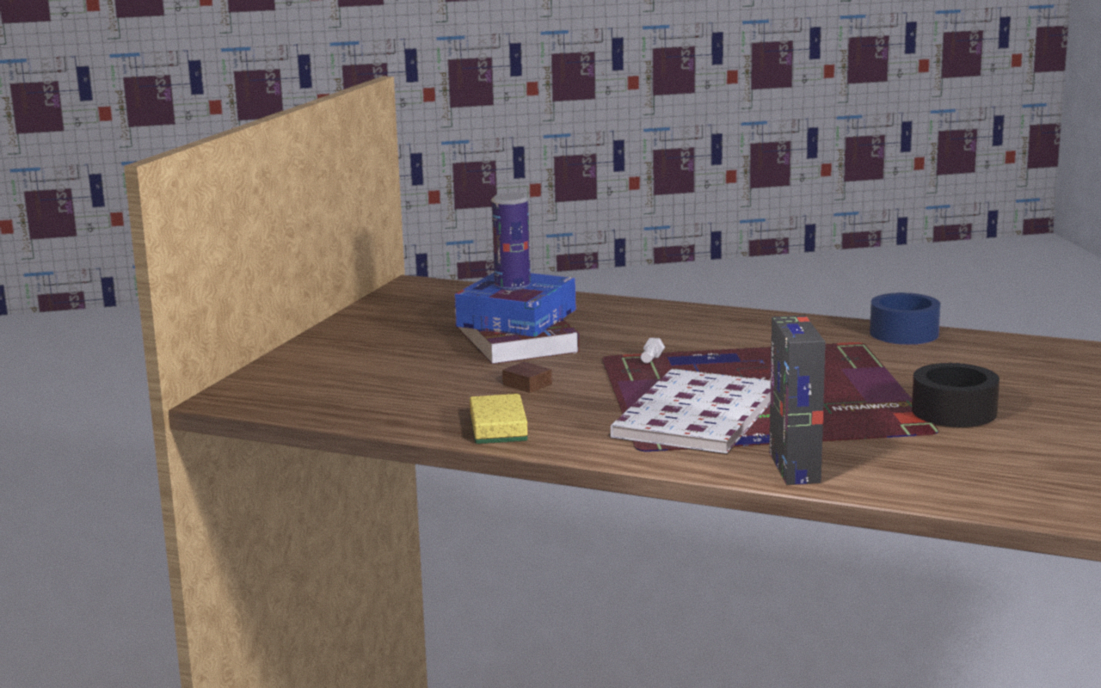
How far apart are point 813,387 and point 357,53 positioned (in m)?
3.811

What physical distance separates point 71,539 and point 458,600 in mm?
972

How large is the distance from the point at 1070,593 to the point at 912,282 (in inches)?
89.14

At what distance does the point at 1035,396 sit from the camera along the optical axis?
2.164 meters

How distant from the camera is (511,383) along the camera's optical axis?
224.2 cm

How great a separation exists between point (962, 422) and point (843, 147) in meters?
3.916

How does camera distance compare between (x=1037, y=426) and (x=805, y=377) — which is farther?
(x=1037, y=426)

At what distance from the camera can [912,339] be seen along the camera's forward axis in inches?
93.30

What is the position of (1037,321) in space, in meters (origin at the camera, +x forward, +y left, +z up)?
(5.139, -1.519, 0.071)

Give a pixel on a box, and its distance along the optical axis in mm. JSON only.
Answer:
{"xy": [516, 305], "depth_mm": 2348}

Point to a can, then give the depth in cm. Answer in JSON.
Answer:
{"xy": [511, 241], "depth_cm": 236.9}

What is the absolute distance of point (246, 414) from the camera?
7.122 ft

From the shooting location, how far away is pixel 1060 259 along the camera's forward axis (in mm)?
5788

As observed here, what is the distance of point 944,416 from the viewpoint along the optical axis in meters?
2.061

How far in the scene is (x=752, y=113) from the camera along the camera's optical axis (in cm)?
575.2

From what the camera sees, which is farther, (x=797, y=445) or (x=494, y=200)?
(x=494, y=200)

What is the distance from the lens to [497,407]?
2.099 meters

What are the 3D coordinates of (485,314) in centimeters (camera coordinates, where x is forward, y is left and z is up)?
(237.5, 9.4, 4.3)

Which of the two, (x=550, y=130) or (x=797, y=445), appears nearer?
(x=797, y=445)
